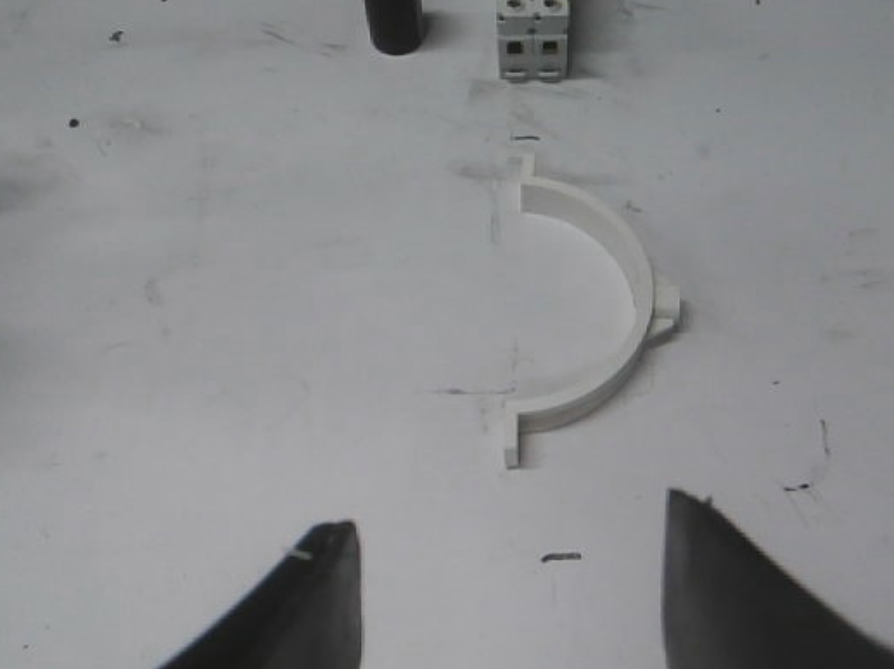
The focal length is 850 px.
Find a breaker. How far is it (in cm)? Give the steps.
Position in the image: (533, 23)
Opposite edges: (497, 16), (569, 16)
Span in the image = 569 − 497 = 72 px
True span ≈ 3.5 cm
Distance = focal length × true span ÷ span in the image = 850 × 3.5 ÷ 72 = 41.3 cm
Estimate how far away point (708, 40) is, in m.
0.46
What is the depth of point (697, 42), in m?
0.46
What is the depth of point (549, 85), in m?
0.45
